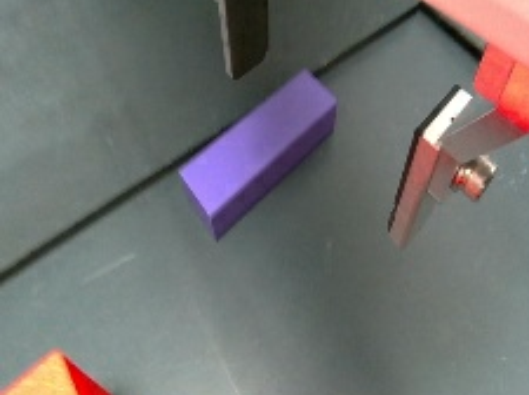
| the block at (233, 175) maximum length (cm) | 10.0 |
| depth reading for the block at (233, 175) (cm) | 21.0 |
